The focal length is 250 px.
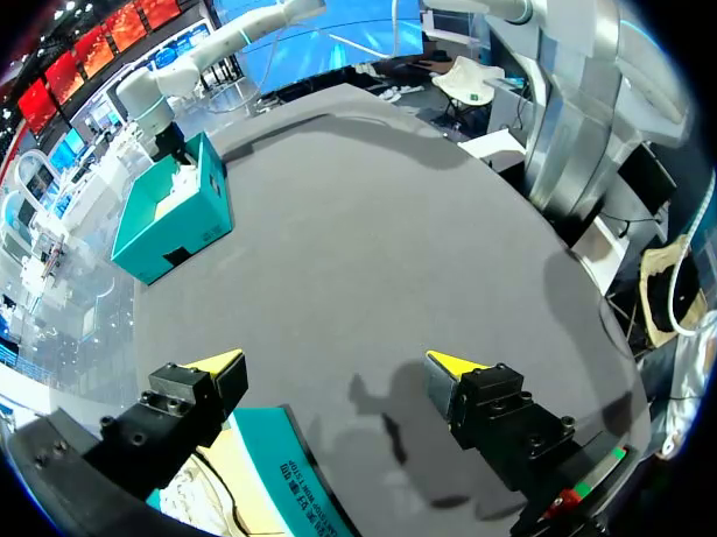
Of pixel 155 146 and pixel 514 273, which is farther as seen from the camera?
pixel 155 146

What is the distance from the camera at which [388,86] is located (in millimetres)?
2450

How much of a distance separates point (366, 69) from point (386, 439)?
4.25 metres

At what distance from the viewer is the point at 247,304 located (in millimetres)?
415

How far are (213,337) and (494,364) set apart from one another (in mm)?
481

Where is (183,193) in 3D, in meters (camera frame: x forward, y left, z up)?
(0.493, 0.443, 0.191)

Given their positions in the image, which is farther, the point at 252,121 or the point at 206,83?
the point at 206,83

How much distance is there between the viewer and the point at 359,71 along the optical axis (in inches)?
113.10

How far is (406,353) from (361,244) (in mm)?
208

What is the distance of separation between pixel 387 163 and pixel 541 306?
45.2cm

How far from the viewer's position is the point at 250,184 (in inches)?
22.96

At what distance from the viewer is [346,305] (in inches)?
15.48

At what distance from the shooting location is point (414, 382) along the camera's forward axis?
0.32m

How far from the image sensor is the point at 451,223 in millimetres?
443

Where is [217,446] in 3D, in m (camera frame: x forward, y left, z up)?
(0.284, 0.234, -0.304)

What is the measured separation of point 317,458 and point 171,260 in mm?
519

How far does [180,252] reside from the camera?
0.46 meters

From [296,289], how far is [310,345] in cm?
10.3

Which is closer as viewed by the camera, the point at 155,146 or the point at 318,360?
the point at 318,360

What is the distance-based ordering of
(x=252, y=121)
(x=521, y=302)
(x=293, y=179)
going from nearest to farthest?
(x=521, y=302), (x=293, y=179), (x=252, y=121)

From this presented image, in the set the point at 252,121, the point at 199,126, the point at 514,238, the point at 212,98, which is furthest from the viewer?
the point at 212,98

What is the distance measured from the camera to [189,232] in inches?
17.44

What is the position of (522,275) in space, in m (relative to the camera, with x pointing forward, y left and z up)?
(0.373, -0.296, -0.013)
